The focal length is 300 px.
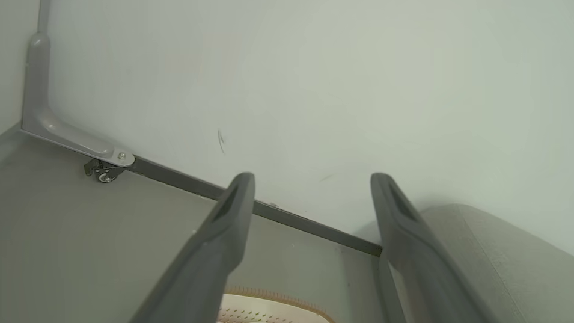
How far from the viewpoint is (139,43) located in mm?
539

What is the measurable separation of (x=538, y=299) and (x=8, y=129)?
970mm

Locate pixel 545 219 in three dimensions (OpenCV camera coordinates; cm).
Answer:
(76.0, 17.4, 78.3)

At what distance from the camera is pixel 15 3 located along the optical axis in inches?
16.47

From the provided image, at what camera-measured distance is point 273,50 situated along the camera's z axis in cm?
53.5

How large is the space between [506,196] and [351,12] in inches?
25.43

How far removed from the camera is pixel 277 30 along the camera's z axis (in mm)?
513

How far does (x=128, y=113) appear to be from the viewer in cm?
62.9

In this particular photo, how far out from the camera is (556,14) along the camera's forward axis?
45.6 centimetres

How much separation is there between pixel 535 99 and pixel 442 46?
10.15 inches

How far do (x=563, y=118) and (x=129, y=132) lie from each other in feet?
3.142

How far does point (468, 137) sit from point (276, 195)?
18.90 inches

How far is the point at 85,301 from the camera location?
49.9cm

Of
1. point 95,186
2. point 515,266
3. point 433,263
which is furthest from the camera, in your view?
point 95,186

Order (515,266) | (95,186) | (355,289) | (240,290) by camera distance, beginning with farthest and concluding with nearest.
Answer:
(355,289) → (95,186) → (515,266) → (240,290)

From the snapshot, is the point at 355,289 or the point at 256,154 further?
the point at 355,289

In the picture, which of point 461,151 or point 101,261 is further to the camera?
point 461,151

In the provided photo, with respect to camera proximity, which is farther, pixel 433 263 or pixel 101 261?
pixel 101 261

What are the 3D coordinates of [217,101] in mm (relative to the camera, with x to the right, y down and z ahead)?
(-138, -122, 606)

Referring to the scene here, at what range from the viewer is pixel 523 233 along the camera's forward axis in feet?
2.093

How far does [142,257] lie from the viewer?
0.589 meters

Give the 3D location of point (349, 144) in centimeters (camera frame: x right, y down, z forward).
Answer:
(14.3, -3.7, 65.8)

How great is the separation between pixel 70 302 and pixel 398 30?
0.702 m
